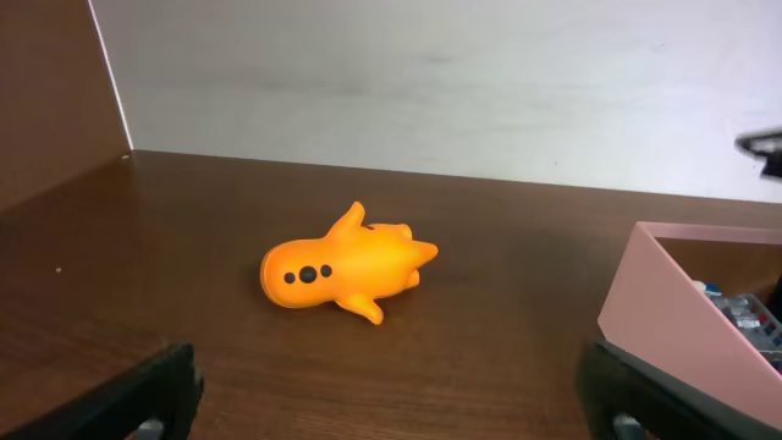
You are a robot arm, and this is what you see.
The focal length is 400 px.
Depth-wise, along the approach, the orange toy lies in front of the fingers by 20.2 centimetres.
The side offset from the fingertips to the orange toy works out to 3.3 centimetres left.
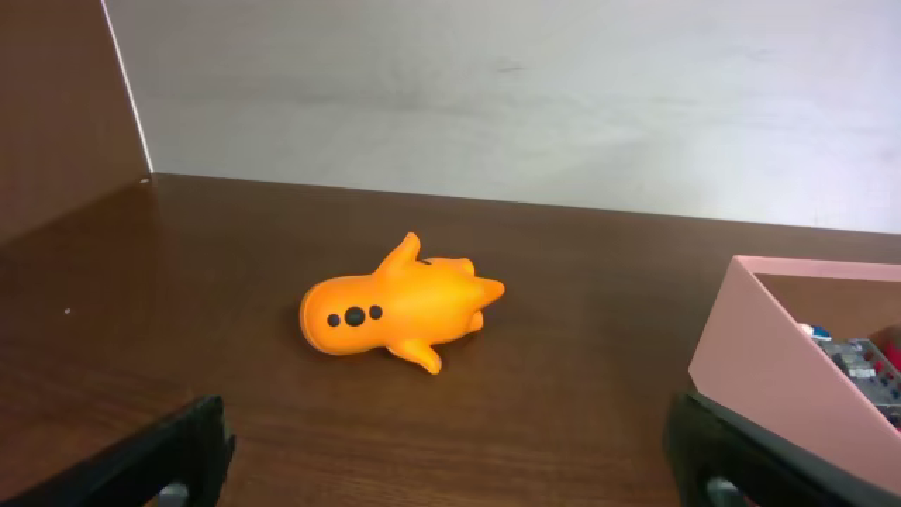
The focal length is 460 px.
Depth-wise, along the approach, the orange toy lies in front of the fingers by 20.7 centimetres.
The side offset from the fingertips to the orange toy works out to 3.4 centimetres left.
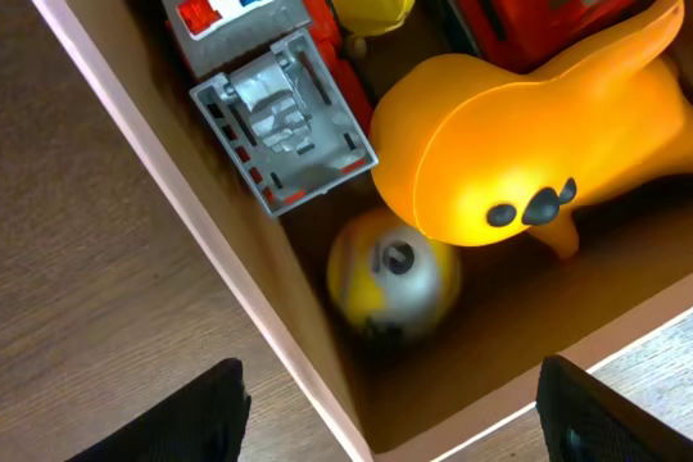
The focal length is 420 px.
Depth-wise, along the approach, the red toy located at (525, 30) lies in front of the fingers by 9.9 centimetres.
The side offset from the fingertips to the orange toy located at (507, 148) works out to 3.3 centimetres right.
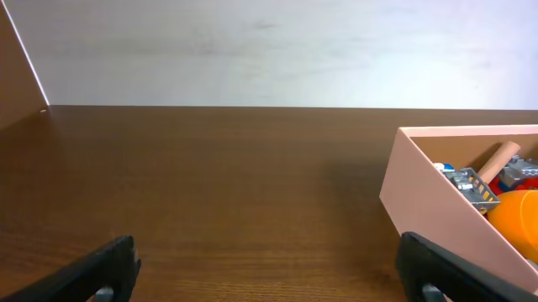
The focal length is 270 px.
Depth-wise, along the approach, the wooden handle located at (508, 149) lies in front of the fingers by 20.2 centimetres.
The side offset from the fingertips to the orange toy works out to 19.9 centimetres right.
